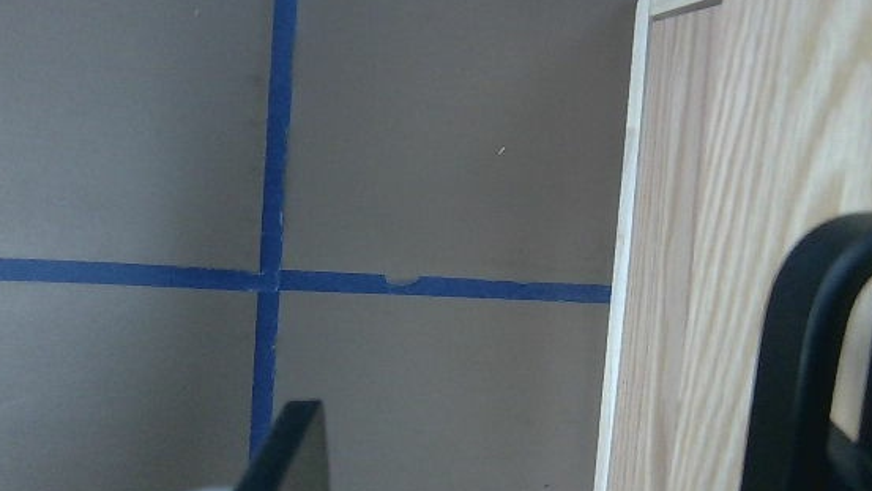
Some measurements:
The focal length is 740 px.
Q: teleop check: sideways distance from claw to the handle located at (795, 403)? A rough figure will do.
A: Right 4 centimeters
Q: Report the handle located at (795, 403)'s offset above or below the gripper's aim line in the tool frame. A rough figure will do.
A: Up 2 centimeters
